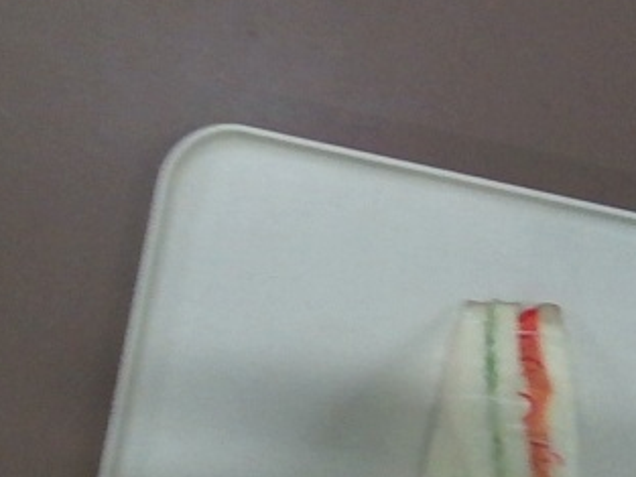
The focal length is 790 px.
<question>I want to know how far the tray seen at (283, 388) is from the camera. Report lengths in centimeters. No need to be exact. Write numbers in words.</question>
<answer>Thirty-nine centimetres.</answer>
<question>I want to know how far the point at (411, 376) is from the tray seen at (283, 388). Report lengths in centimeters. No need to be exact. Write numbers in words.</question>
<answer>Six centimetres.</answer>
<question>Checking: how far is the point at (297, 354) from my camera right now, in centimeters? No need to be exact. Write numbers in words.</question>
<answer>Thirty-nine centimetres.</answer>
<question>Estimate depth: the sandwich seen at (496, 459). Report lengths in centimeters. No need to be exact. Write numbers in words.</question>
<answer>Thirty-five centimetres.</answer>
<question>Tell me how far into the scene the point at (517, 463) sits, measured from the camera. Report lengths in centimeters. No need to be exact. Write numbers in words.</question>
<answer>Thirty-five centimetres.</answer>
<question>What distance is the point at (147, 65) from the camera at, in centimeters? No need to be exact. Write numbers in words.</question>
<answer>Thirty-nine centimetres.</answer>
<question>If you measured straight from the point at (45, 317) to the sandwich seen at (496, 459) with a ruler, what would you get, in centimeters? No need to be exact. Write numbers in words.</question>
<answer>Twenty-three centimetres.</answer>
